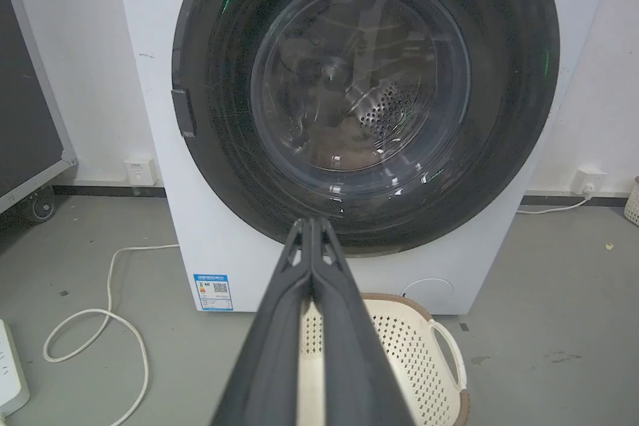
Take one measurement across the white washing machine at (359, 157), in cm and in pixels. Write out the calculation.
Real size ≈ 59.4 cm
Edges: (158, 157), (538, 157)
Size in pixels = 538 − 158 = 380 px
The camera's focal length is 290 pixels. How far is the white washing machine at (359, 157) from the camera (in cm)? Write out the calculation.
Distance = focal length × real size / size in pixels = 290 × 59.4 / 380 = 45.3 cm
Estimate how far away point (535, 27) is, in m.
0.322
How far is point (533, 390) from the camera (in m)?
0.543
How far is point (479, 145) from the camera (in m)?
0.401
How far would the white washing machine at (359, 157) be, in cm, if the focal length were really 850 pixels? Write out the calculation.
Distance = focal length × real size / size in pixels = 850 × 59.4 / 380 = 132.9 cm
